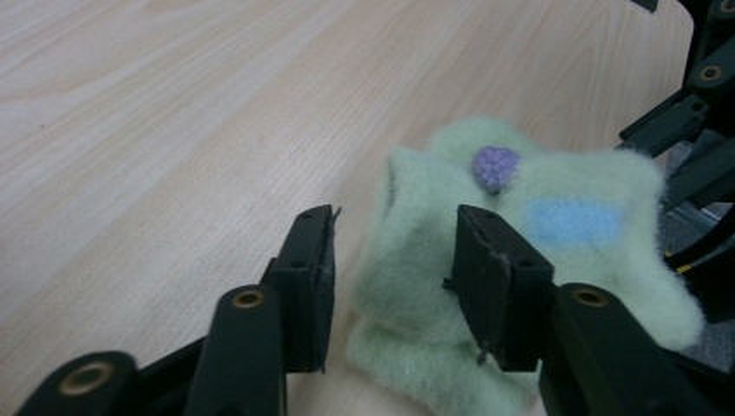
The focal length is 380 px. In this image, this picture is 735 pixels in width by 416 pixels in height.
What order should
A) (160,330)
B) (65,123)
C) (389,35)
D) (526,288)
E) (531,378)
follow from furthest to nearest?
(389,35), (65,123), (160,330), (531,378), (526,288)

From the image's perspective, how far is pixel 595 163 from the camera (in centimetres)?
10.5

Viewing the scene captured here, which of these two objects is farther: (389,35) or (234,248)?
(389,35)

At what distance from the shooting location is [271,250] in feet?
0.45

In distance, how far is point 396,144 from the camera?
6.73 inches

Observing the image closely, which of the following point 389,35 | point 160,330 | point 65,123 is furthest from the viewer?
point 389,35

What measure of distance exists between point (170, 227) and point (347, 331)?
0.07 metres

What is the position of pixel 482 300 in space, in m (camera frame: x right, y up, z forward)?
(0.024, -0.020, 0.080)

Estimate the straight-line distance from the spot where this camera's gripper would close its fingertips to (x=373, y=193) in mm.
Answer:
47

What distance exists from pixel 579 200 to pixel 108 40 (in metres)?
0.19

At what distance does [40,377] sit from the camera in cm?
10.6

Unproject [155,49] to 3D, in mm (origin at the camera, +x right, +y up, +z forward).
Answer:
(-92, 69, 162)

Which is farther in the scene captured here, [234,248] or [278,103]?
[278,103]

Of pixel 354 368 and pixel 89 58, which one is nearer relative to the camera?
pixel 354 368

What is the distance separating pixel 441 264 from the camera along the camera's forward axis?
0.10m

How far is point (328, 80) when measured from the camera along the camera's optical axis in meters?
0.18

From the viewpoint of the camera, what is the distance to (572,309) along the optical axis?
0.06 metres

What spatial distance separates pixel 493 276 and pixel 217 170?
0.11 meters

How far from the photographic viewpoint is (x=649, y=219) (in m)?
0.10

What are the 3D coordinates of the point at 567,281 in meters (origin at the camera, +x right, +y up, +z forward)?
(0.049, -0.018, 0.091)

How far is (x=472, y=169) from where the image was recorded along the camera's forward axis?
0.12m

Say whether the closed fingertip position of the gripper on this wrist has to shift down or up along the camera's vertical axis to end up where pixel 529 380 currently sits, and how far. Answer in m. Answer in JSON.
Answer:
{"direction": "down", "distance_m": 0.037}

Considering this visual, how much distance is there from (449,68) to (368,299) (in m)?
0.15

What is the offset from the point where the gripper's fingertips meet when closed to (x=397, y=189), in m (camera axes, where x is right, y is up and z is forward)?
(-0.001, 0.013, -0.007)

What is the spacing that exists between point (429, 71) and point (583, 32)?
0.417ft

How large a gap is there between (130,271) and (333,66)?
0.405 ft

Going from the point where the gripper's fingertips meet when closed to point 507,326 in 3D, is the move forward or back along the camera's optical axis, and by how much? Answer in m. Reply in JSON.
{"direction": "back", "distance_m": 0.043}
